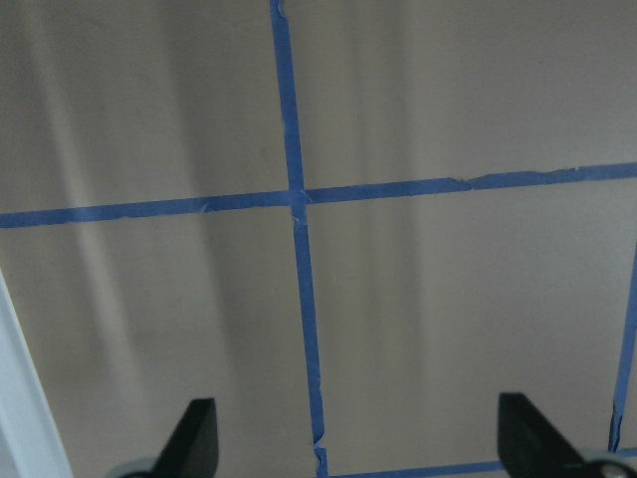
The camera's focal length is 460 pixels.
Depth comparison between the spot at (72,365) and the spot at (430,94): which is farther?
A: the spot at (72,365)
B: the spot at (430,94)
A

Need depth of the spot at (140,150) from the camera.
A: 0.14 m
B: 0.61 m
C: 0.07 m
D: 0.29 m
D

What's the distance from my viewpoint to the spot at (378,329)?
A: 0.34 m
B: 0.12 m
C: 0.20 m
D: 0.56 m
A

